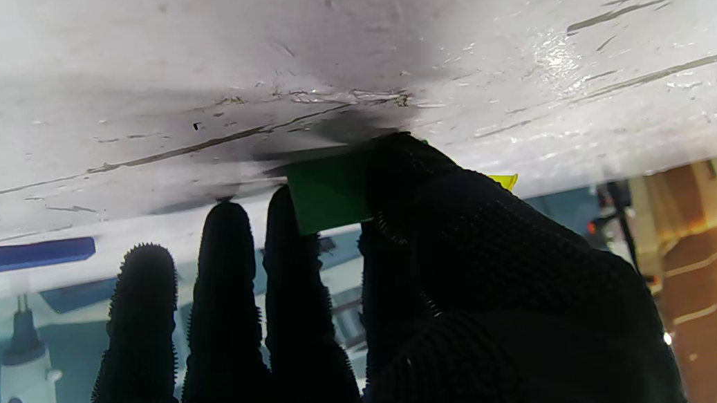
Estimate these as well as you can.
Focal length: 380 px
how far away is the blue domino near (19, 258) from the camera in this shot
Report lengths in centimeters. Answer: 12.1 centimetres
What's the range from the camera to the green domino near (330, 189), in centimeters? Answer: 9.2 centimetres
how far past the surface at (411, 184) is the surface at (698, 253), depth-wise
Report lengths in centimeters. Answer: 105.0 centimetres
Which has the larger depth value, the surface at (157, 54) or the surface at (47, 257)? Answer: the surface at (47, 257)
